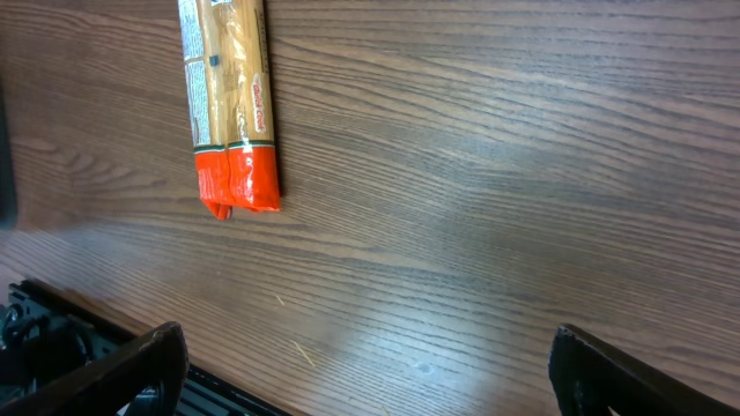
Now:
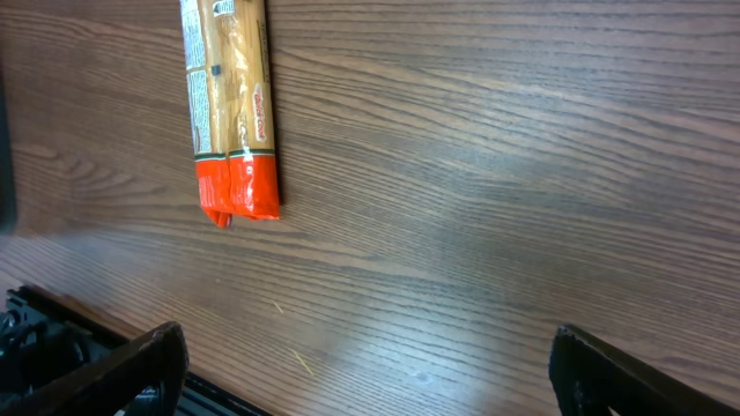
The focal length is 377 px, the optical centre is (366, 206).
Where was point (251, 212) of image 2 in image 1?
[251, 203]
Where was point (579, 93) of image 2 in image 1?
[582, 80]
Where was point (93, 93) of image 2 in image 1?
[90, 85]
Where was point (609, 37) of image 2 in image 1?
[613, 23]
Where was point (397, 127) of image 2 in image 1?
[397, 117]
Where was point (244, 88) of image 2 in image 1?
[243, 78]
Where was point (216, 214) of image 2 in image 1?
[216, 206]
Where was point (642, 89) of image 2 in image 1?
[646, 76]
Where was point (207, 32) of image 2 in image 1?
[205, 22]
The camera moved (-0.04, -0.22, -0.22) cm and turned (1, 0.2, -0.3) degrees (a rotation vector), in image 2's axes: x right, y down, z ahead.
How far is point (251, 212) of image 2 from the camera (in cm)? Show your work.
Same point in image 1: (251, 203)
Lens distortion: small
With the camera's turn undone = (251, 203) rotated by (-1, -0.2, 0.3) degrees = (250, 209)
Disparity in y = 209 - 212 = -3 px, too small to triangulate
Depth by eye ≈ 33.5 cm
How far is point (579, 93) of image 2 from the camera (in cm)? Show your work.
Same point in image 1: (582, 80)
Lens distortion: small
With the camera's turn undone = (582, 80) rotated by (-1, -0.2, 0.3) degrees = (580, 89)
Disparity in y = 89 - 93 = -4 px, too small to triangulate
Depth by eye ≈ 26.7 cm
